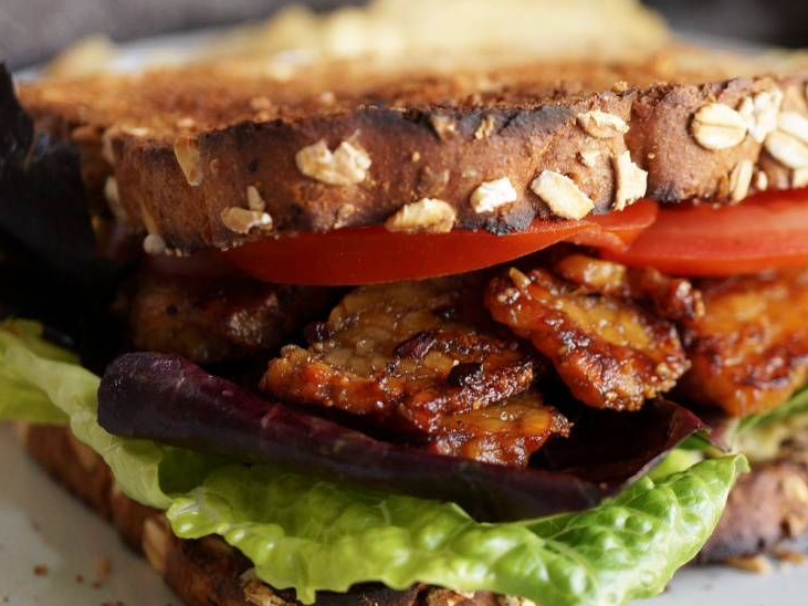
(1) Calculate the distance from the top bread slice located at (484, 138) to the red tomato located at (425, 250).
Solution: 1.6 centimetres
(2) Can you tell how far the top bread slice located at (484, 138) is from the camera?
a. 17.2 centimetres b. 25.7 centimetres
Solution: b
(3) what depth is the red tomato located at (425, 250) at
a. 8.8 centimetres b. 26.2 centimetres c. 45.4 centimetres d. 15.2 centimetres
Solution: b
